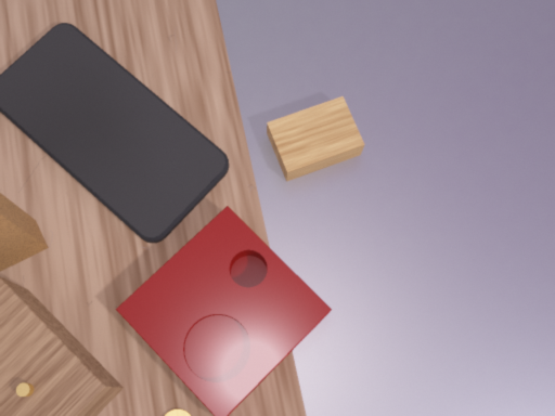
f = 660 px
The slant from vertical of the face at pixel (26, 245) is 0°.
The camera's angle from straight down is 16°.
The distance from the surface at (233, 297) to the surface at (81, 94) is 6 inches.
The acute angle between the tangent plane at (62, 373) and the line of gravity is 90°.
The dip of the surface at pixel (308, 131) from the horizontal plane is 0°.
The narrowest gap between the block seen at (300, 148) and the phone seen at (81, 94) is 1 inch.
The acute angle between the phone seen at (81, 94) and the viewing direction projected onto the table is 53°.
